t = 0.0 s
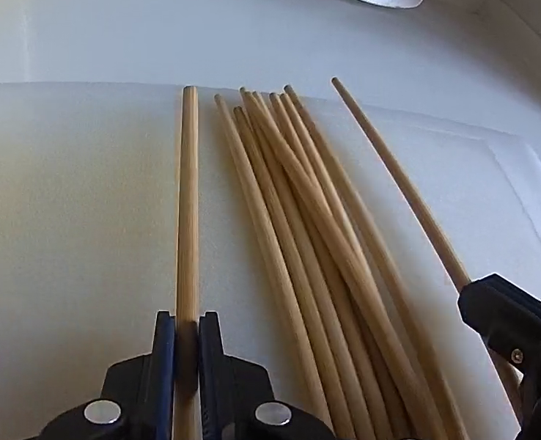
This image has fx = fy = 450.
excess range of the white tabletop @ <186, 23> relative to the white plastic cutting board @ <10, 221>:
5.3 in
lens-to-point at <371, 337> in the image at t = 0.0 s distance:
6.0 in
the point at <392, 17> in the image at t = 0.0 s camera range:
15.4 in
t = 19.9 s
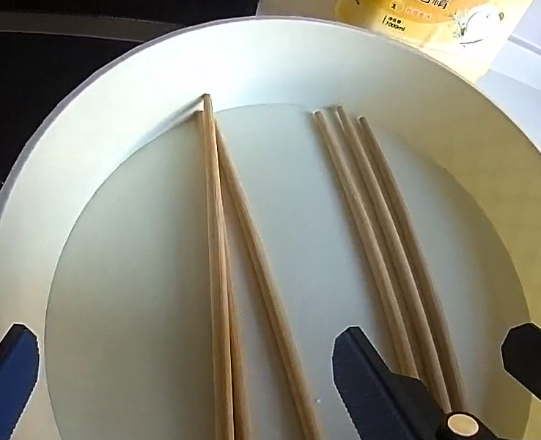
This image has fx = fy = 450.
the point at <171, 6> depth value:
11.2 in
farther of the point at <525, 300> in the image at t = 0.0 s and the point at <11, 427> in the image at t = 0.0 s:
The point at <525, 300> in the image at t = 0.0 s
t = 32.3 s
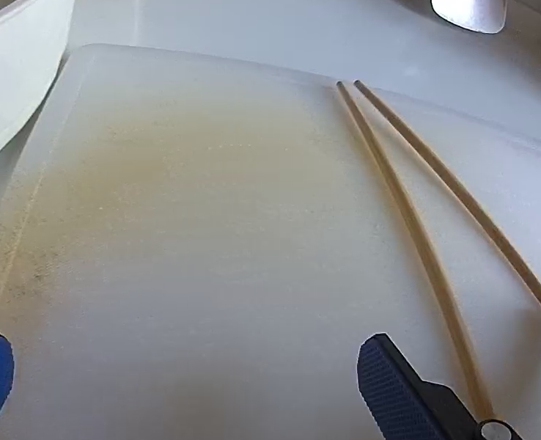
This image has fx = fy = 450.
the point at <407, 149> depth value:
9.2 in
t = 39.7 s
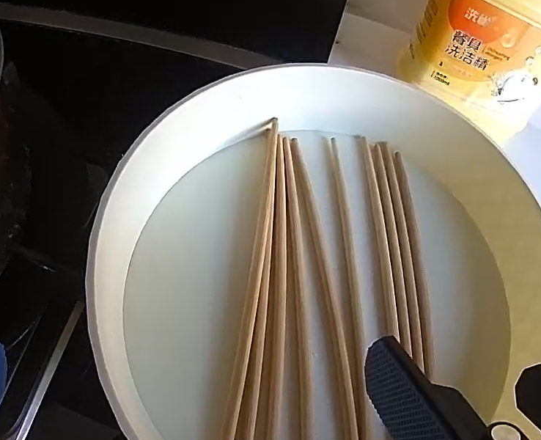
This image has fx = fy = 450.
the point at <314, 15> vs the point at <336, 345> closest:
The point at <336, 345>
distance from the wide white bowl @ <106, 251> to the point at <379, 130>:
8.4 in
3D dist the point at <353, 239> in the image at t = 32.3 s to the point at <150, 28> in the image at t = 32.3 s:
7.3 in
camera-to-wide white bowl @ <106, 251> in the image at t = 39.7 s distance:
8.2 in
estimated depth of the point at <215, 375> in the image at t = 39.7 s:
9.1 in
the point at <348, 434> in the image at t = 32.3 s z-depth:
5.3 in
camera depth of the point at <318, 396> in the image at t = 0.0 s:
5.3 in
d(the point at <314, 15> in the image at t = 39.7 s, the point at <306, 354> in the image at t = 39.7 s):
10.1 in
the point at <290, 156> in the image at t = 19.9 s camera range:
9.5 in
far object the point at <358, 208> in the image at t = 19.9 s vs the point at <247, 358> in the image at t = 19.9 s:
The point at <358, 208> in the image at t = 19.9 s
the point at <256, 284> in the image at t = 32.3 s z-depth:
6.3 in
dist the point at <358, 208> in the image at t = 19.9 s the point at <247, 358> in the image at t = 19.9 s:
3.9 in
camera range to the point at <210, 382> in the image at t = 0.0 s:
3.5 in
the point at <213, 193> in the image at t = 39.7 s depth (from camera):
11.2 in
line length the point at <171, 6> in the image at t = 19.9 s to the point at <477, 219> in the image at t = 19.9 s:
9.7 in
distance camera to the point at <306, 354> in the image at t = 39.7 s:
9.6 in
